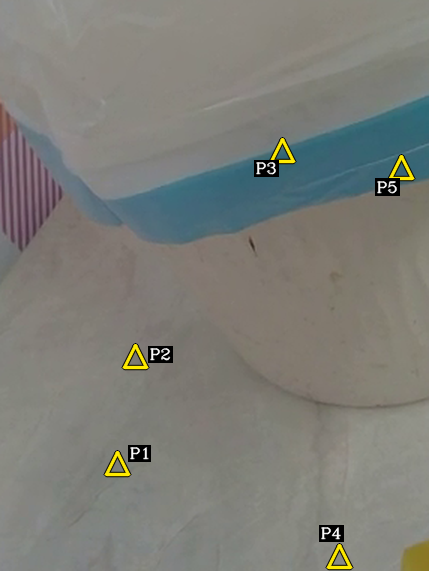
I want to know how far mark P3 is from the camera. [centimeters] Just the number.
15.4
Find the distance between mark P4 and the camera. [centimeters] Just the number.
28.8
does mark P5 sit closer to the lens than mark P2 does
yes
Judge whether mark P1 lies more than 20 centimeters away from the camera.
yes
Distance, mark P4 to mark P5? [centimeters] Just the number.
20.5
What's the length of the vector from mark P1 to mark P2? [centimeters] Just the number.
7.8
